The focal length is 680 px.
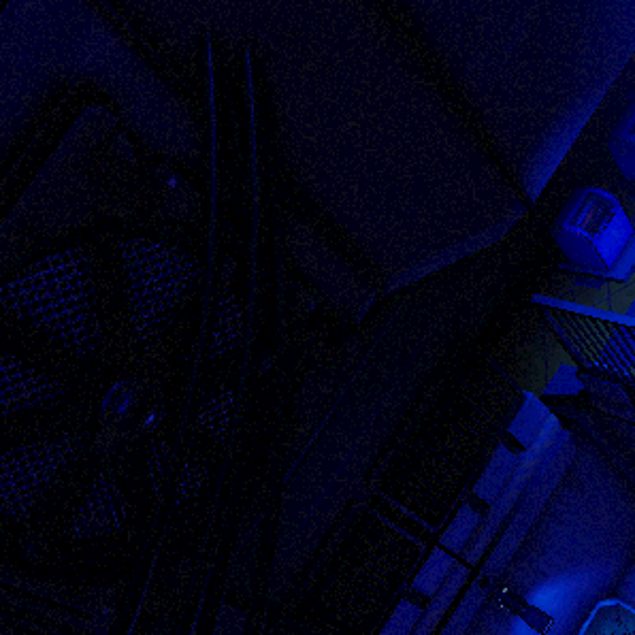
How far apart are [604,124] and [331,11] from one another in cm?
803

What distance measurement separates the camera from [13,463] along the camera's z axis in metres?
6.28

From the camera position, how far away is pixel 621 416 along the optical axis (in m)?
10.2

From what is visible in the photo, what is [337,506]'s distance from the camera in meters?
11.3

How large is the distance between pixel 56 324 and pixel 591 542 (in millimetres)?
9956

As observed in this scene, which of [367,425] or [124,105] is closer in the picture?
[124,105]

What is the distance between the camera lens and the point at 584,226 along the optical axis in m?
11.2

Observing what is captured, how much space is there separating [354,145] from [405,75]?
0.92m

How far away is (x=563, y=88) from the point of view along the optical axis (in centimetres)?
828

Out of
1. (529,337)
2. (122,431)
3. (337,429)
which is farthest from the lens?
(529,337)

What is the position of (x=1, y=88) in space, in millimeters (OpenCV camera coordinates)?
(-2888, -2072, 5921)

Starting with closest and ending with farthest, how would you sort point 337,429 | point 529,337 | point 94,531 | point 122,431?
point 122,431 < point 94,531 < point 337,429 < point 529,337

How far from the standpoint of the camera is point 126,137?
6419mm

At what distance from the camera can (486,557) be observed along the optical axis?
1025 centimetres

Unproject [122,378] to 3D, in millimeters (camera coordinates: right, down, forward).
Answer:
(-1919, 593, 6392)

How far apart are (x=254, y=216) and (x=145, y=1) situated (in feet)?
7.44

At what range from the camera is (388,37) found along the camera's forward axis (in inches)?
267

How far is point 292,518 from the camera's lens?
10777 mm

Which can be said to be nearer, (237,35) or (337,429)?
(237,35)

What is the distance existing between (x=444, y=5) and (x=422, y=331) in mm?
5621

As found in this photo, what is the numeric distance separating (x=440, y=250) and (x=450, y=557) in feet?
14.6

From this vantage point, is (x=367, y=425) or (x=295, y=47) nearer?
(x=295, y=47)

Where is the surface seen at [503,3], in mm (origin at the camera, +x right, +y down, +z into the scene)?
(1819, -3179, 7405)
